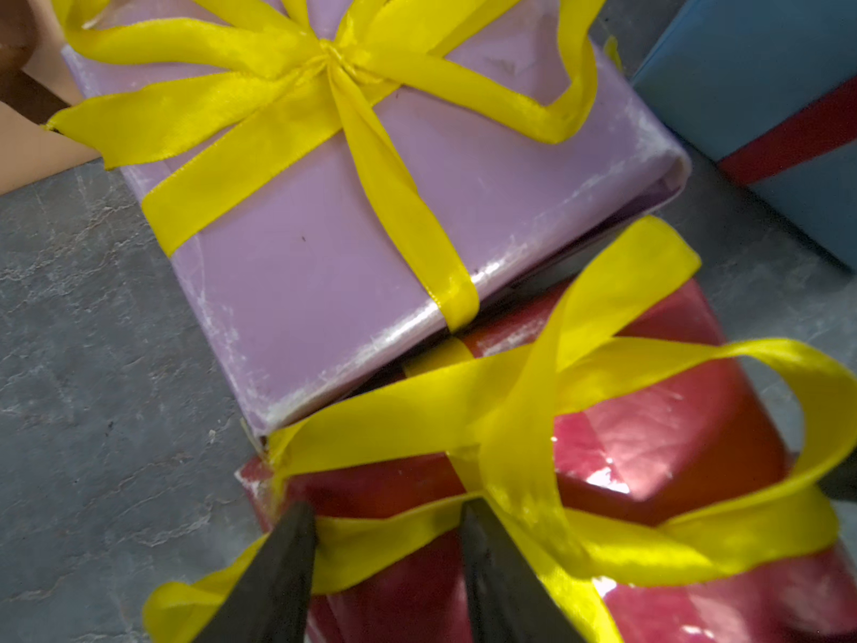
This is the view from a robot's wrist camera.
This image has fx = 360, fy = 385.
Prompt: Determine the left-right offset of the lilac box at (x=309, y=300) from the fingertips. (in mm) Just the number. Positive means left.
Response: 19

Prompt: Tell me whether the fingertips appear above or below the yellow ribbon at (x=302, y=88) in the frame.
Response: below

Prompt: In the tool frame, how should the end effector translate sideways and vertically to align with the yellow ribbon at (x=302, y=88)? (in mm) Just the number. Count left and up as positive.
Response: 21, 96

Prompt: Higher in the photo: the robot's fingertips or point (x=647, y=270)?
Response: point (x=647, y=270)

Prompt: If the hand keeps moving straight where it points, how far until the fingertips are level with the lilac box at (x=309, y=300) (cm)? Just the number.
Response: 3

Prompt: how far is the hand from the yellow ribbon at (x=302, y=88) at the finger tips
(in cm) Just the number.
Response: 11

